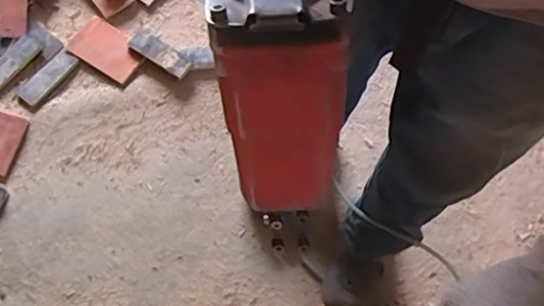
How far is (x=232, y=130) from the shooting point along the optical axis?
1.023 feet

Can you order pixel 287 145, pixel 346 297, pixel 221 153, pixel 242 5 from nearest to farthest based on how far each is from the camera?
1. pixel 242 5
2. pixel 287 145
3. pixel 346 297
4. pixel 221 153

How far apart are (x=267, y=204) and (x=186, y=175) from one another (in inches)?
38.75

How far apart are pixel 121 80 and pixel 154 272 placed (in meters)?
0.537

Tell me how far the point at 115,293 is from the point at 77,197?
249 mm

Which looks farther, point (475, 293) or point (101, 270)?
point (101, 270)

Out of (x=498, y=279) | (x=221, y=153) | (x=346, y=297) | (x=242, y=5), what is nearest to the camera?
(x=242, y=5)

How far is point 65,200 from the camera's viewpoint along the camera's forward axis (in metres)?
1.274

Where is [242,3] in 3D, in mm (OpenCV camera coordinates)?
(-15, -76, 265)

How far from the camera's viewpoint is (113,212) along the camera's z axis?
1269 millimetres

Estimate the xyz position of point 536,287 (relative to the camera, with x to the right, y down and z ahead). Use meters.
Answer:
(0.166, 0.084, 0.357)

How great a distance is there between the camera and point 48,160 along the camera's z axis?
132.0 cm

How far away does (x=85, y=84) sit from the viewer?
4.576 ft

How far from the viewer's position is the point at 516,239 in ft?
4.239

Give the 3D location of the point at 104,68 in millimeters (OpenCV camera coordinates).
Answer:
(-459, -231, 1433)

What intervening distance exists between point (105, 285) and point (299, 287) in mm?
433

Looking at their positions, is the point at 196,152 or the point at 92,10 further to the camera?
the point at 92,10

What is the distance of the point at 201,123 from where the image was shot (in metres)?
1.358

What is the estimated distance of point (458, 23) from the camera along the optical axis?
0.480 m

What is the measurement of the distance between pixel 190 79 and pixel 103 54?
0.262 m

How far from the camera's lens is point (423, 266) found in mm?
1263

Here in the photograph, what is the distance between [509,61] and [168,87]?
1014 mm
